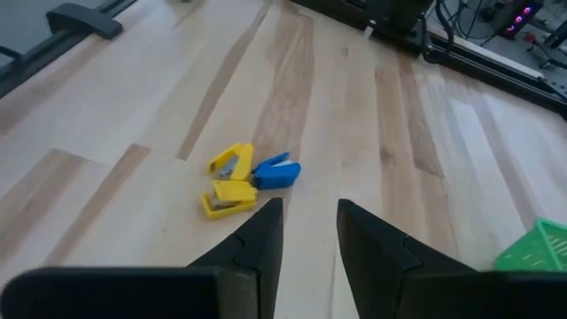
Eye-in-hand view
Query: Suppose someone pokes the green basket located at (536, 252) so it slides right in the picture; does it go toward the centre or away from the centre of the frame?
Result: away from the centre
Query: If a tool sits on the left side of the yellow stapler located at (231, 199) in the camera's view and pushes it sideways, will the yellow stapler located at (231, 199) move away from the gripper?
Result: no
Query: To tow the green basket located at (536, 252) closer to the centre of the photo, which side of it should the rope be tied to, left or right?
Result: left
